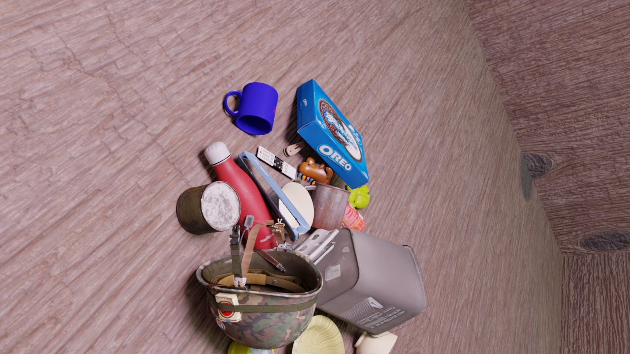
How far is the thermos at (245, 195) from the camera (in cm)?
89.3
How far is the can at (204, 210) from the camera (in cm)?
82.4
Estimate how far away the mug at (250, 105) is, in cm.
96.7
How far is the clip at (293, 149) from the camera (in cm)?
108.6
